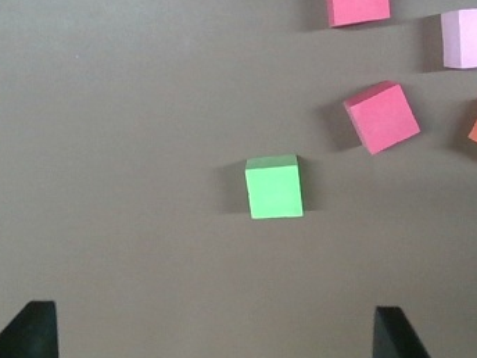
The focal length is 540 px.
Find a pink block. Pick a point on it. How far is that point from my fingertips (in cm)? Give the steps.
Where the fingertips would meet: pixel (216, 334), depth ≈ 16.4 cm
Pink block: pixel (379, 111), depth ≈ 59.4 cm
Ahead = object depth - fingertip depth = 59.4 - 16.4 = 43.0 cm
Right of the fingertips ≈ 15.3 cm
Down from the fingertips ≈ -8.3 cm
Straight-line distance = √(ahead² + right² + down²) = √(43.0² + 15.3² + (-8.3)²) = 46.4 cm
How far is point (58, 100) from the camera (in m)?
0.664
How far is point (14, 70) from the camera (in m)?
0.659
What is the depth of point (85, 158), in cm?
67.5
